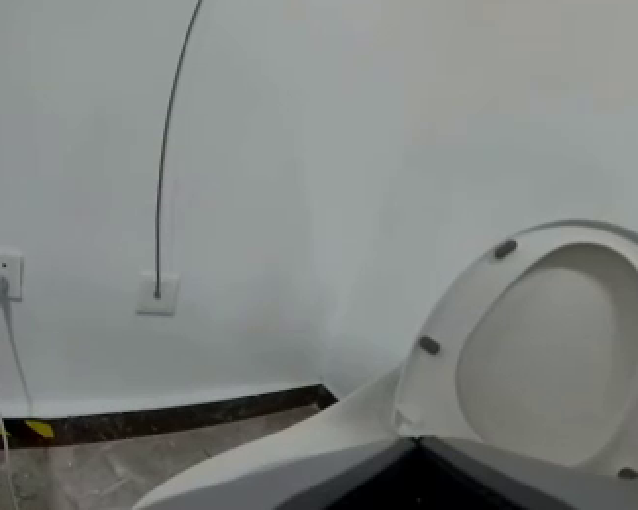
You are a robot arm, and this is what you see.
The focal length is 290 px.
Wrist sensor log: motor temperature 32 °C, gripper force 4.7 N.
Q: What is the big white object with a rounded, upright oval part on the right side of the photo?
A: A toilet
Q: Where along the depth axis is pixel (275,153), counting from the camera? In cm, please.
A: 74.4 cm
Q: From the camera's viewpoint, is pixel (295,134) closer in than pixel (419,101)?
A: yep
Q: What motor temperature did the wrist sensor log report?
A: The reported motor temperature was 32 °C.
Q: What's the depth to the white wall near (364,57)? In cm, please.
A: 77.0 cm
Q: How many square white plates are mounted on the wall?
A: Two
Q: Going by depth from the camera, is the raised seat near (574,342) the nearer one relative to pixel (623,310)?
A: nope
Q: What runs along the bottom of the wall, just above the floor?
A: A dark baseboard runs along the bottom of the wall.
